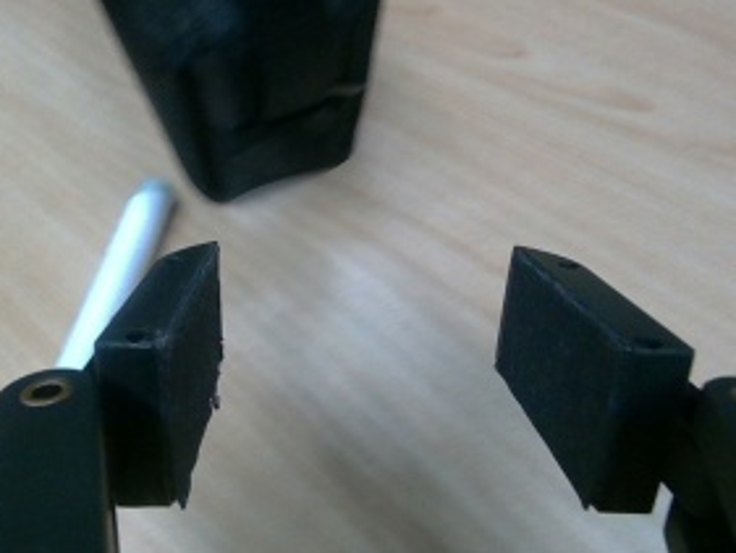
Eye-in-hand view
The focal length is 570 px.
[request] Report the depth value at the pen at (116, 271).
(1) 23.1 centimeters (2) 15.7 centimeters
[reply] (2)
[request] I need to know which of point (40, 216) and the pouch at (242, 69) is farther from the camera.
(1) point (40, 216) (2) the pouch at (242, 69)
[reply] (1)
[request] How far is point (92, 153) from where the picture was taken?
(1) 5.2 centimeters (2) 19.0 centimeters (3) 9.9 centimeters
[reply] (2)
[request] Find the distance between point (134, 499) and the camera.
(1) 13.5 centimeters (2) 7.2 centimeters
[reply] (2)
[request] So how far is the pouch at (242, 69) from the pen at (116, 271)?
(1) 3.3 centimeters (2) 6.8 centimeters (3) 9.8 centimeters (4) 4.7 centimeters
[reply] (2)
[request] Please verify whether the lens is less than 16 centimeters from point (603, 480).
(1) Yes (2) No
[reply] (1)
